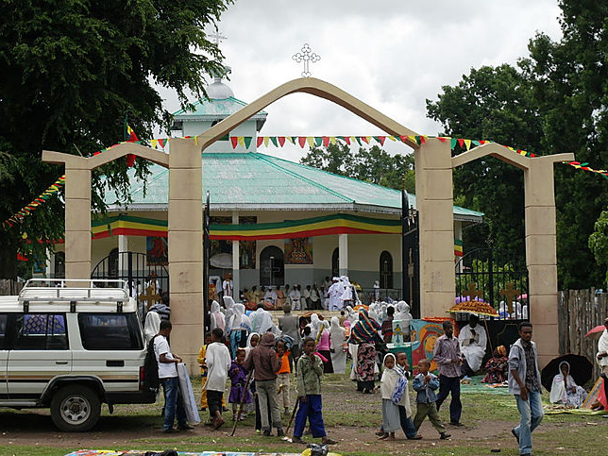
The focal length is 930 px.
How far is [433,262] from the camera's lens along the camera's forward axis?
66.4ft

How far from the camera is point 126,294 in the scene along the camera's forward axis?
550 inches

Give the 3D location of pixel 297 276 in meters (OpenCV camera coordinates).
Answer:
(-0.26, 2.03, 39.35)

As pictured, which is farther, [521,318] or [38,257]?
[38,257]

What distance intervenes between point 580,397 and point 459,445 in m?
4.87

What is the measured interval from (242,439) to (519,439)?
12.6 ft

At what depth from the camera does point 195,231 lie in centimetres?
1965

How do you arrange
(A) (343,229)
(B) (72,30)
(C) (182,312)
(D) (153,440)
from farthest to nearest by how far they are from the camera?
(A) (343,229) → (B) (72,30) → (C) (182,312) → (D) (153,440)

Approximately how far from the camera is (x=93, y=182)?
2631 centimetres

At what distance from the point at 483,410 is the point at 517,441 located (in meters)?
3.47

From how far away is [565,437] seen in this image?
13.4 meters

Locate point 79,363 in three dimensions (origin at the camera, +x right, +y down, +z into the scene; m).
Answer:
(-3.23, 1.96, 13.32)

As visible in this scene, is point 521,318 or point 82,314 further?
point 521,318

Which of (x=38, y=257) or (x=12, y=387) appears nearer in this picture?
(x=12, y=387)

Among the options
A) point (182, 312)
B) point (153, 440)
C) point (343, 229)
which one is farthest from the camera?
point (343, 229)

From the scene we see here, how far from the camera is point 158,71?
26.0 metres

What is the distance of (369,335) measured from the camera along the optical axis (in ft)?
62.0

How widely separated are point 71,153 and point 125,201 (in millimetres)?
10170

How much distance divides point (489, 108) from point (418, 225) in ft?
102

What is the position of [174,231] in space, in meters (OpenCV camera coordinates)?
(-2.74, 0.08, 19.60)

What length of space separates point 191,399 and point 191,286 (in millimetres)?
5764

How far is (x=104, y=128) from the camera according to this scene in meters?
25.4

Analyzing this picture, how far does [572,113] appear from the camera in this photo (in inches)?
1513
